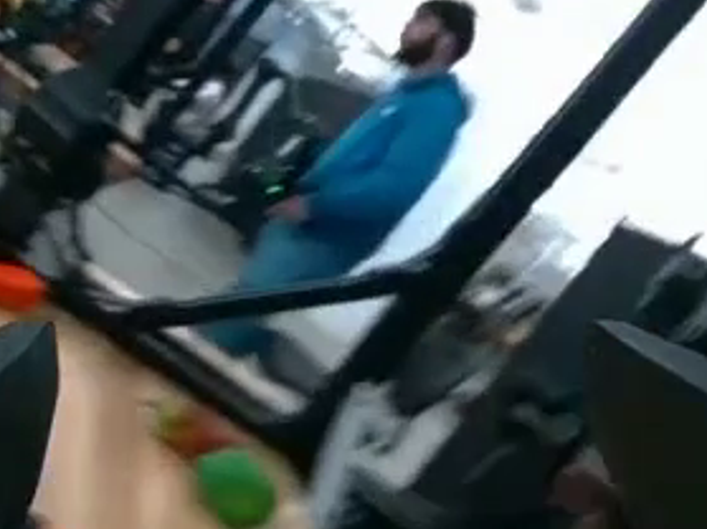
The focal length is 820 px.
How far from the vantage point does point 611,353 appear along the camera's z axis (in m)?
0.106

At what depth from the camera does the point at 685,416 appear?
0.092m

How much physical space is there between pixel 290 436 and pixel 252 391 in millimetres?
73

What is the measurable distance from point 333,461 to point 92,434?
0.905 ft

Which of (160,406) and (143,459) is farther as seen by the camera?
(160,406)

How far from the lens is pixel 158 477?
608mm

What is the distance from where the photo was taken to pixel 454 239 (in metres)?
0.827

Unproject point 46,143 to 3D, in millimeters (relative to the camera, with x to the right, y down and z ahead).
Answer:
(-274, -108, 703)

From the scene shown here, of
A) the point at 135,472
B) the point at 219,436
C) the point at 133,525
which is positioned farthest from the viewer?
the point at 219,436

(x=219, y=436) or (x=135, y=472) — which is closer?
(x=135, y=472)

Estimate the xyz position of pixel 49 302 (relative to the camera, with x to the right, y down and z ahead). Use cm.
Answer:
(-27.9, 3.5, 72.9)

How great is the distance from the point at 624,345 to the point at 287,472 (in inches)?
29.30

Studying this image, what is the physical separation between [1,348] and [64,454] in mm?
486

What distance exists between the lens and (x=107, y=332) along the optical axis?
30.15 inches

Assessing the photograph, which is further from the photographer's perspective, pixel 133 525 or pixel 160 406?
pixel 160 406

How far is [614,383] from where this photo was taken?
0.105m

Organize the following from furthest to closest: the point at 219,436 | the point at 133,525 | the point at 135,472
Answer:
the point at 219,436, the point at 135,472, the point at 133,525

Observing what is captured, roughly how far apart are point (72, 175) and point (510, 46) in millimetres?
2928

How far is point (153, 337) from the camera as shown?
31.34 inches

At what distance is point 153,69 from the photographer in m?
0.712

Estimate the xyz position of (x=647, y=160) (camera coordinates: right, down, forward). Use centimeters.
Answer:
(115.4, -41.7, 338.1)

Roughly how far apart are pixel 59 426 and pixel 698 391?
536mm

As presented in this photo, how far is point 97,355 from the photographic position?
0.716 m
